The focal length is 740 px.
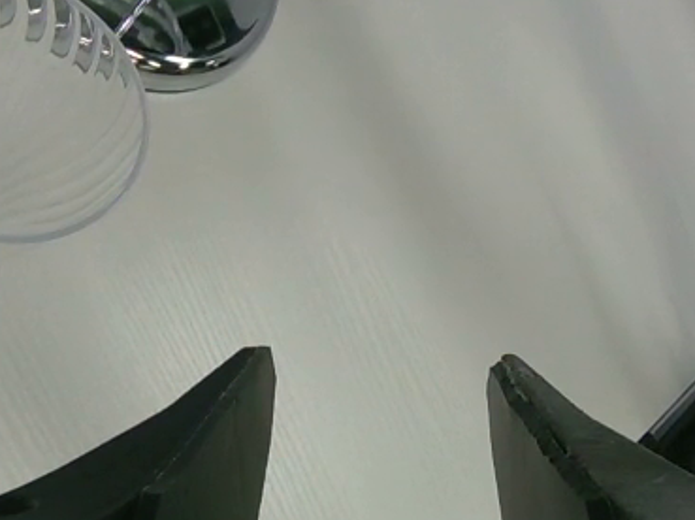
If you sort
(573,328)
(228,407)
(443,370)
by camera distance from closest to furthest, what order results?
(228,407), (443,370), (573,328)

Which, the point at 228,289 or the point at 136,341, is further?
the point at 228,289

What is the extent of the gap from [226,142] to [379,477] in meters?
0.202

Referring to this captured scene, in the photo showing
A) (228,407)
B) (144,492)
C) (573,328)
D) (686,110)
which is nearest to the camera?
(144,492)

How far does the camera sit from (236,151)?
39.6 cm

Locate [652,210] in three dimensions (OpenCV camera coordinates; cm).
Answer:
(25.1, -4.1, 59.5)

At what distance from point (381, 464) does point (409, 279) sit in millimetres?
110

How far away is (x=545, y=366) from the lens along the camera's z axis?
0.498 meters

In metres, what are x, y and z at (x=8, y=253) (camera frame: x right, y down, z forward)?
(-0.148, -0.003, 0.326)

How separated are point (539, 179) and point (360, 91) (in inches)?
6.19

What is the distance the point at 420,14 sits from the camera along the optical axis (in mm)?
486

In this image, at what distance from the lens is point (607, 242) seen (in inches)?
21.94

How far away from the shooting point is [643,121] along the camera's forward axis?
1.994ft

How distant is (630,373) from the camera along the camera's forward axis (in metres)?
0.548

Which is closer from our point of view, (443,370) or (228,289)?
(228,289)

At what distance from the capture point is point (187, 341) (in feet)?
1.192

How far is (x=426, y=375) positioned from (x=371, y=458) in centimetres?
6.2

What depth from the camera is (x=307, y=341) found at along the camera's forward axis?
40.0 centimetres

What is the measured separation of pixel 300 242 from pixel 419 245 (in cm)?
8.3

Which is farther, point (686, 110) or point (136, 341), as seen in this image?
point (686, 110)

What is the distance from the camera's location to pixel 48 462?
0.320 m

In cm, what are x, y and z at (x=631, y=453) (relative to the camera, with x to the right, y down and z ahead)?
(3.6, 2.5, 9.2)

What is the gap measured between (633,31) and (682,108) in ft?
0.277
